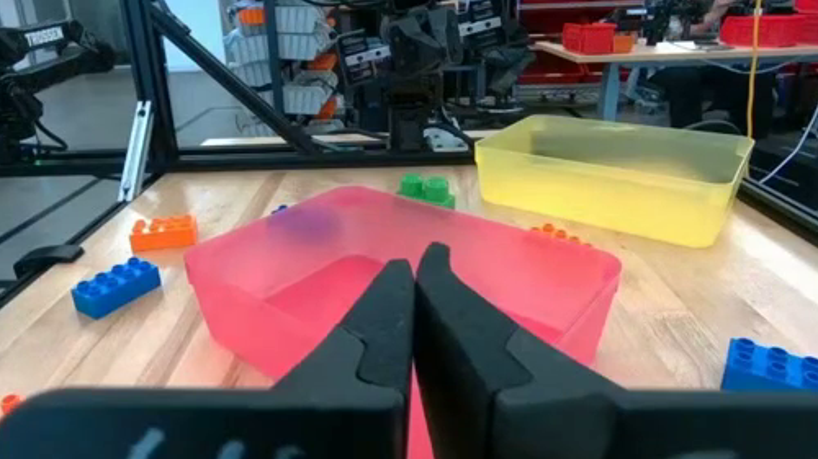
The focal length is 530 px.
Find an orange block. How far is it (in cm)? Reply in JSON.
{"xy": [169, 232], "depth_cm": 54.4}
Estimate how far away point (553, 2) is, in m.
4.046
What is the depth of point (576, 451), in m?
0.040
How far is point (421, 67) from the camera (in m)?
0.545
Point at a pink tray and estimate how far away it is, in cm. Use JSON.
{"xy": [282, 273], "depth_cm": 45.3}
